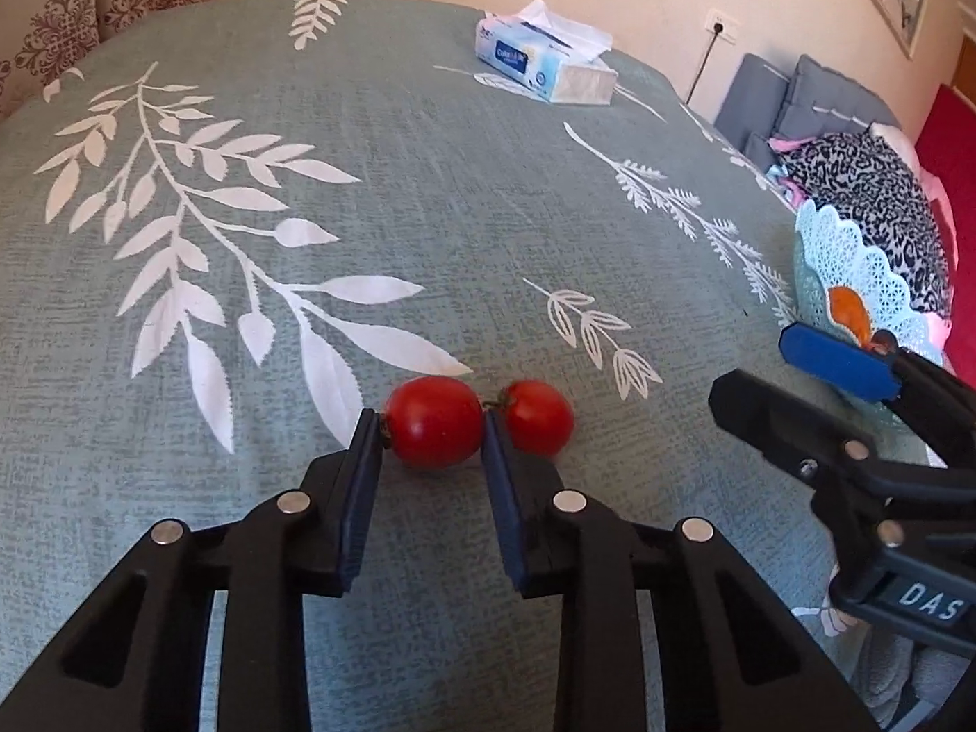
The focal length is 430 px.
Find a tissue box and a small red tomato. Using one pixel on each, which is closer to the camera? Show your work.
Tissue box: at (530, 55), depth ≈ 32.8 cm
Small red tomato: at (433, 416), depth ≈ 10.9 cm
Depths: 10.9 < 32.8
Closer: small red tomato
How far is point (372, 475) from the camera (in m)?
0.101
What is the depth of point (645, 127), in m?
0.362
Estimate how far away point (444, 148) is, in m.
0.252
